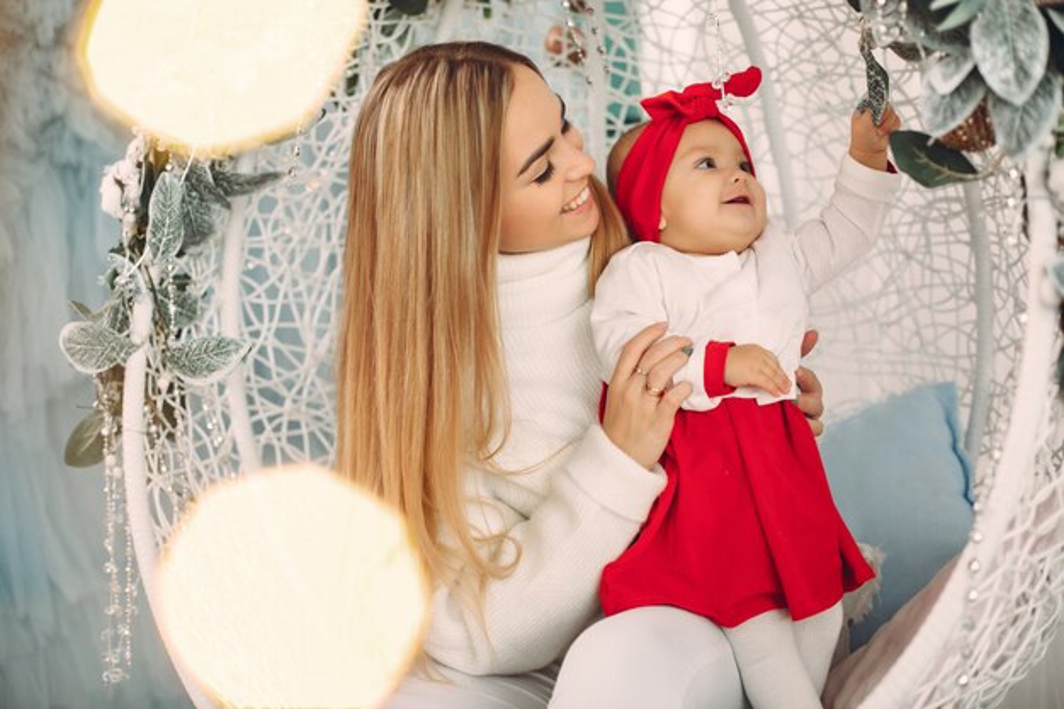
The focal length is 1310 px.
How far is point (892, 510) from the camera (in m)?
1.822
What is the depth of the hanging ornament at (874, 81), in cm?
139.5
